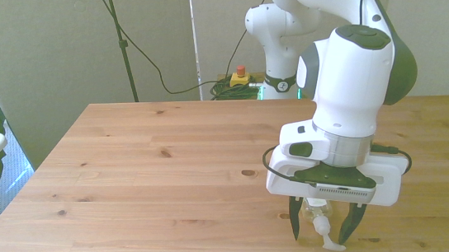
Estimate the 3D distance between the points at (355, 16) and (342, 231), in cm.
38.0
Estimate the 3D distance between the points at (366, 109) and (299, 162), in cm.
12.2
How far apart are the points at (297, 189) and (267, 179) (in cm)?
4.9
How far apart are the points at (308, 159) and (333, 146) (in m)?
0.044
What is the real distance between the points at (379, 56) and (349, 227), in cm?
28.5
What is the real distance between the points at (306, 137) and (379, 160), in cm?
11.3
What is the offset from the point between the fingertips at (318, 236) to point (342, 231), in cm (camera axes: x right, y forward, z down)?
3.9, -0.9, -1.2
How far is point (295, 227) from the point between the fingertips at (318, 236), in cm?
5.0
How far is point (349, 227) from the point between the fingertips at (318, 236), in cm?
5.8
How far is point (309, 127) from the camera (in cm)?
47.3
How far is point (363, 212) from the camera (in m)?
0.507
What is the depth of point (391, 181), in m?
0.470
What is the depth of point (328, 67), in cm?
41.3
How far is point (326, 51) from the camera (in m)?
0.424
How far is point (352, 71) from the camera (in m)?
0.389
